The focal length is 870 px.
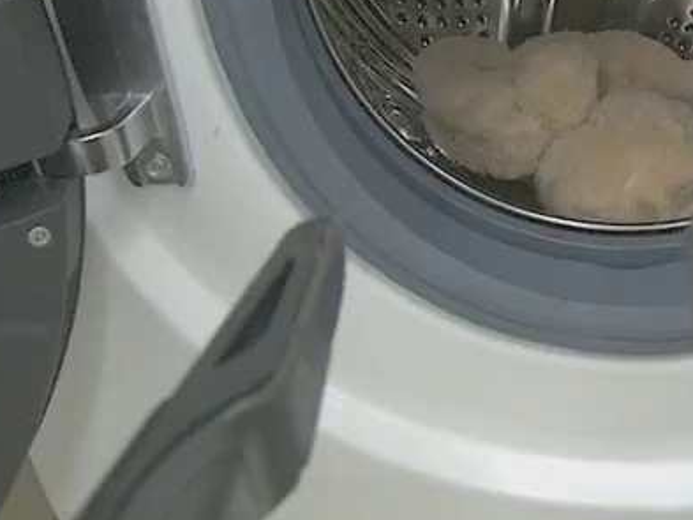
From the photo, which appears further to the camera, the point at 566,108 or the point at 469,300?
the point at 566,108

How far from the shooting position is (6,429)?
0.363 metres

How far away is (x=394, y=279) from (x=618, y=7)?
1.089 feet

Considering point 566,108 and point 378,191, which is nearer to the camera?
point 378,191

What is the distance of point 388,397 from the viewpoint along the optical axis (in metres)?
0.439

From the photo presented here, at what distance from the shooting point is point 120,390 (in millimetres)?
444

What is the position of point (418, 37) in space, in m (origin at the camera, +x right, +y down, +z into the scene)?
(0.049, -0.157, 0.608)

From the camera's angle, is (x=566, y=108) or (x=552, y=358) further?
(x=566, y=108)

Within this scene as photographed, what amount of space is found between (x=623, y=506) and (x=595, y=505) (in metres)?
0.014

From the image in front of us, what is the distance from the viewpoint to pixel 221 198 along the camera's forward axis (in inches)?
15.51

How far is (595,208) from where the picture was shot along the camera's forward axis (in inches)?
20.12

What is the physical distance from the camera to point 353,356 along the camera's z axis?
0.430 metres

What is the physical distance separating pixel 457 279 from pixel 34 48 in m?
0.190

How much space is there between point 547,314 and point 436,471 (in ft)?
0.333

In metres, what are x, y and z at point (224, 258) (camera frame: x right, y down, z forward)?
(-0.054, -0.001, 0.410)

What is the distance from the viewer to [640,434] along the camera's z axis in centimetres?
41.6

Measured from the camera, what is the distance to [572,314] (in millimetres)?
388

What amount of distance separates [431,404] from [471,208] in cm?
10.2

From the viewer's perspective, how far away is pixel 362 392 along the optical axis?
1.443 feet

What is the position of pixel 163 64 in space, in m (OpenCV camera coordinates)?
(-0.071, -0.077, 0.357)

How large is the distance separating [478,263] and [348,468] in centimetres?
12.4
